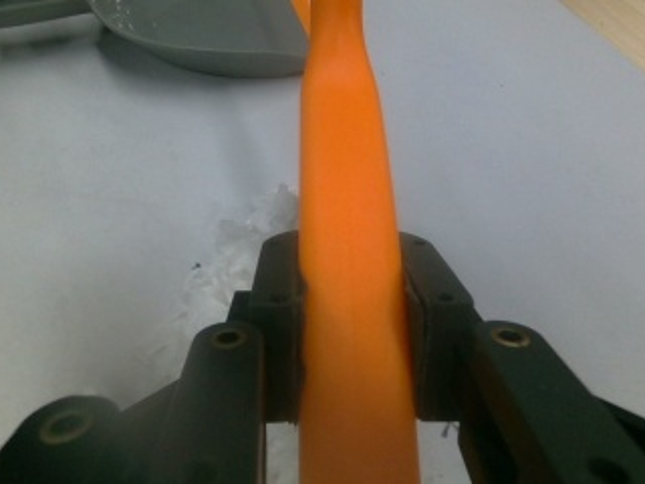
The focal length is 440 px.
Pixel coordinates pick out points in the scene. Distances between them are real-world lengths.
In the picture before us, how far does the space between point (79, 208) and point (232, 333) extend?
19.9cm

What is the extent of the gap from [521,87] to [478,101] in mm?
32

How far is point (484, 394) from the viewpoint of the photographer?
0.063m

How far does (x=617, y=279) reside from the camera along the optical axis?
21.3 centimetres

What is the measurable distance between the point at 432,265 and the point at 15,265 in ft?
0.703

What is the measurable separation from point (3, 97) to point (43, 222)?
11.4cm

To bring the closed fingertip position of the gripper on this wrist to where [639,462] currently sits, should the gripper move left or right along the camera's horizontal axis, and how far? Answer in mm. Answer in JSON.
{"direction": "right", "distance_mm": 28}

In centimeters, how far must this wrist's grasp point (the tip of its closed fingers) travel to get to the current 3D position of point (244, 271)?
10.8

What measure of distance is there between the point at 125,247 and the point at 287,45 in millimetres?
174

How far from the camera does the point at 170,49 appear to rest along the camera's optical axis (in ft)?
0.864

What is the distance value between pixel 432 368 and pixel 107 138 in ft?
0.811

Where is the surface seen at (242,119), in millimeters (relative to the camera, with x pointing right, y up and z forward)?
(-49, 74, 265)

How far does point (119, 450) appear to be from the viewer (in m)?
0.055

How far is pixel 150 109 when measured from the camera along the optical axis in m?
0.269

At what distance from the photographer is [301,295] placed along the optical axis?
3.30 inches

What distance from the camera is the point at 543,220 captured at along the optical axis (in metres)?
0.230

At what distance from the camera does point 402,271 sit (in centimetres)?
8.9

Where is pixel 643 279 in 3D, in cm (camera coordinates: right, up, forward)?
(15.3, -1.8, 21.4)

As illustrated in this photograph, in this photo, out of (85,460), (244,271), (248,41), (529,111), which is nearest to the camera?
(85,460)

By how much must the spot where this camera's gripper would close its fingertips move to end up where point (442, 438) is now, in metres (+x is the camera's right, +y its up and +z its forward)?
(0.043, -0.071, 0.062)

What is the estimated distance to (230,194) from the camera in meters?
0.236

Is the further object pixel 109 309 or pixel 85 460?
pixel 109 309

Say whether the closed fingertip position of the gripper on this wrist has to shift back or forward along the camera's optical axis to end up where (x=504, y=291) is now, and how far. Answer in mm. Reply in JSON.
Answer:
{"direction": "forward", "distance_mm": 97}

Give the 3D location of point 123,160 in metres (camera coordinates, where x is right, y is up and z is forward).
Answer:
(-0.114, 0.047, 0.247)

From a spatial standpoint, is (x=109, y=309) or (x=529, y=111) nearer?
(x=109, y=309)

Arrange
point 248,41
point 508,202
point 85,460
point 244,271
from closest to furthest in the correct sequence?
point 85,460
point 244,271
point 508,202
point 248,41

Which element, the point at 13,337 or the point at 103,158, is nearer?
the point at 13,337
